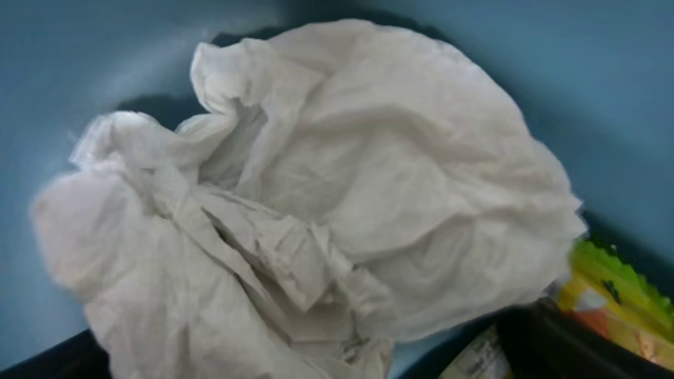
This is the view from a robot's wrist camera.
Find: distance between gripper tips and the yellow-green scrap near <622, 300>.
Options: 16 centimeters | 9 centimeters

9 centimeters

